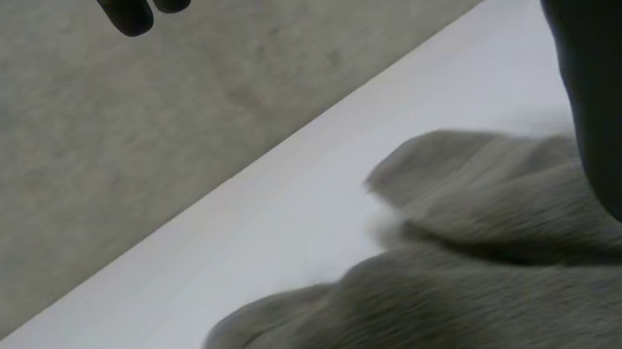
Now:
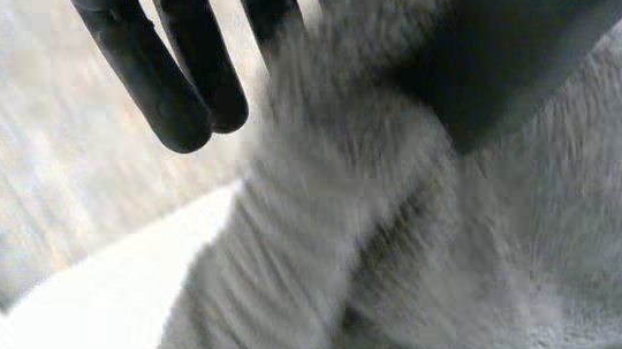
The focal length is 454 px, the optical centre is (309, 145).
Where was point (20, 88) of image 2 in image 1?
out of view
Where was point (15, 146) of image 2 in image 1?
out of view
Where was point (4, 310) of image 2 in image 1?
out of view
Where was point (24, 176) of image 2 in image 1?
out of view
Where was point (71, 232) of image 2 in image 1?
out of view
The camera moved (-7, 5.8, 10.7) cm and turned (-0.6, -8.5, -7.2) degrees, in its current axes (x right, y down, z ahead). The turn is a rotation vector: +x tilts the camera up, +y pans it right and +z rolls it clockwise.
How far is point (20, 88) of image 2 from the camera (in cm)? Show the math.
Match in image 1: out of view, so can't triangulate
Depth ≈ 54.6 cm
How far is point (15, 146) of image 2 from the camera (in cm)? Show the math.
Match in image 1: out of view, so can't triangulate
Depth ≈ 55.6 cm
